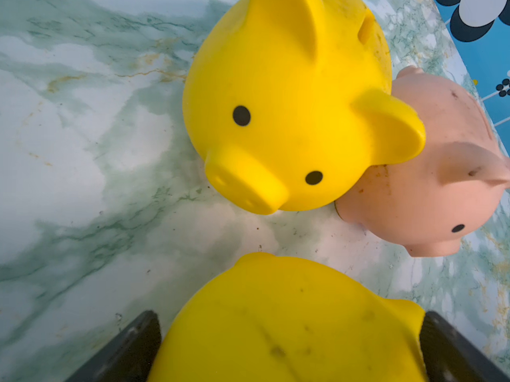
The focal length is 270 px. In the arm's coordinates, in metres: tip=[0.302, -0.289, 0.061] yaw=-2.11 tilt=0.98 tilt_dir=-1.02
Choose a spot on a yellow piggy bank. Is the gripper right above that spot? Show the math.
Yellow piggy bank: pixel (293, 116)
Spot straight below the gripper: (284, 326)
Offset right in the image ≈ -0.006 m (measured parallel to the ground, though from here the point appears right of the landing spot)
Offset up in the image ≈ 0.070 m
Image right, in the arm's axes = (cos(yaw), sin(yaw)) = (cos(-2.11), sin(-2.11)) = (-0.513, -0.858)
Image up, in the arm's axes = (-sin(yaw), cos(yaw)) = (0.858, -0.513)
Move = offset right × image right + offset up × image up = -0.006 × (-0.513, -0.858) + 0.070 × (0.858, -0.513) = (0.063, -0.031) m
Target = tip + move = (0.302, -0.289) + (0.063, -0.031) = (0.365, -0.320) m
Distance to move = √(0.063² + (-0.031)²) = 0.070 m
Lined up (within 0.02 m)? 0.070 ≥ 0.02, so no
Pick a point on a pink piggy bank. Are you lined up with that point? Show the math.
Pink piggy bank: pixel (421, 201)
Spot straight below the gripper: (284, 326)
Offset right in the image ≈ 0.090 m
Offset up in the image ≈ 0.055 m
Image right, in the arm's axes = (cos(yaw), sin(yaw)) = (cos(-2.11), sin(-2.11)) = (-0.513, -0.858)
Image up, in the arm's axes = (-sin(yaw), cos(yaw)) = (0.858, -0.513)
Move = offset right × image right + offset up × image up = 0.090 × (-0.513, -0.858) + 0.055 × (0.858, -0.513) = (0.001, -0.105) m
Target = tip + move = (0.302, -0.289) + (0.001, -0.105) = (0.303, -0.394) m
Distance to move = √(0.001² + (-0.105)²) = 0.105 m
Lined up (within 0.02 m)? 0.105 ≥ 0.02, so no
